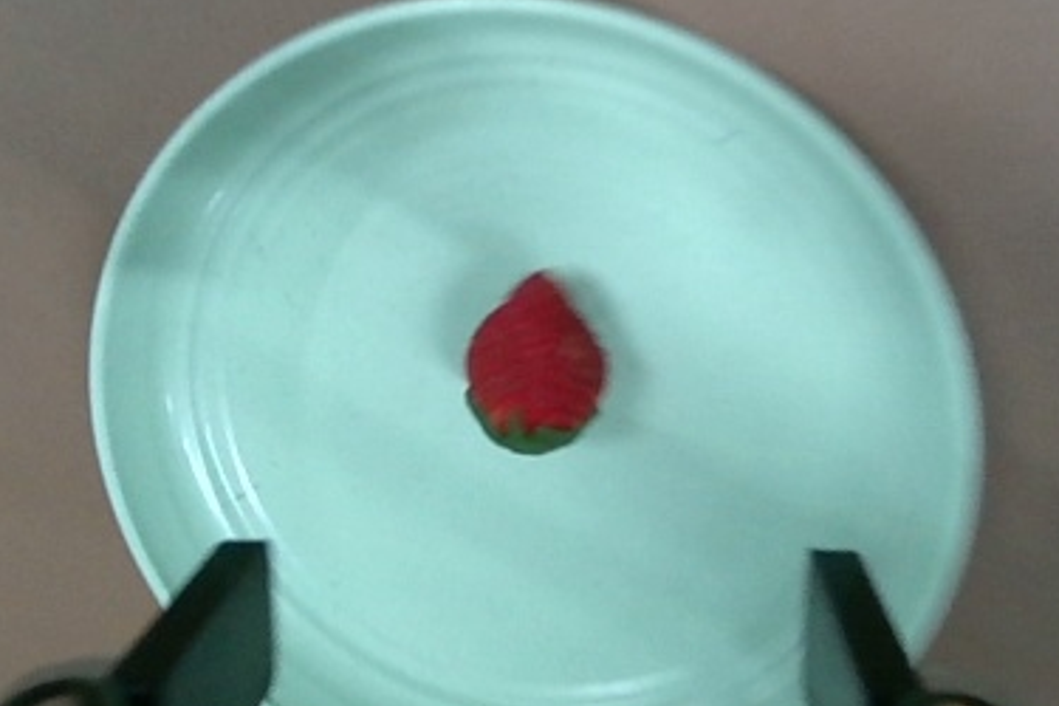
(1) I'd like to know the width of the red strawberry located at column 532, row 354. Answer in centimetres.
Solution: About 3.0 cm.
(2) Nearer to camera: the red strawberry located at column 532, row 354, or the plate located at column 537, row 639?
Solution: The red strawberry.
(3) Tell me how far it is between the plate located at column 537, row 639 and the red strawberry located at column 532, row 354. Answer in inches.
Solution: About 3.4 in.
